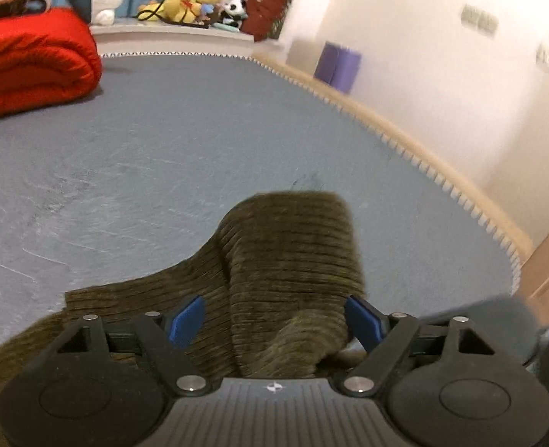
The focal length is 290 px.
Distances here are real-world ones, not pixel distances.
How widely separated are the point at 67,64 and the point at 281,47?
135.4 cm

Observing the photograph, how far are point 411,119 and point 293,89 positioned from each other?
64.5cm

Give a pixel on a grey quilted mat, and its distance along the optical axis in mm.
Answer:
[151, 147], 484 mm

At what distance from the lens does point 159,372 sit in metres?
0.06

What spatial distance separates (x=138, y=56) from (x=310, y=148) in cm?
97.0

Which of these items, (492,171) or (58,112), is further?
(492,171)

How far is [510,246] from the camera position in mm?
682

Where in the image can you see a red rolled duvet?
[28, 59]

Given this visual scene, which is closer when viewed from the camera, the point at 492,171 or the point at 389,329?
the point at 389,329

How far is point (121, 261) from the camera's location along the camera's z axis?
0.958 feet

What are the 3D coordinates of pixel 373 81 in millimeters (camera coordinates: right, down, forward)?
(529, -771, 1369)

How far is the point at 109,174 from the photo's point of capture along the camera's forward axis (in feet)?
1.30

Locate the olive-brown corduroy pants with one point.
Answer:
[293,266]

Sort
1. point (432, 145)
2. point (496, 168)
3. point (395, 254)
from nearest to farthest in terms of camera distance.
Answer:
point (395, 254) < point (496, 168) < point (432, 145)

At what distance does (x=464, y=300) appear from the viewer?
0.40 metres

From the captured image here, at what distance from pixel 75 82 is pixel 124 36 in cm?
62.9

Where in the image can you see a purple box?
(337, 67)

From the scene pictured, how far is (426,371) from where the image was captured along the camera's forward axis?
6.1 centimetres

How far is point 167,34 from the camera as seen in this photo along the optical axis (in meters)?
1.07

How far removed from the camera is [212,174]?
0.47 metres

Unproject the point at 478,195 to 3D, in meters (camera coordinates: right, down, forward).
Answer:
(0.680, -0.101, 0.793)
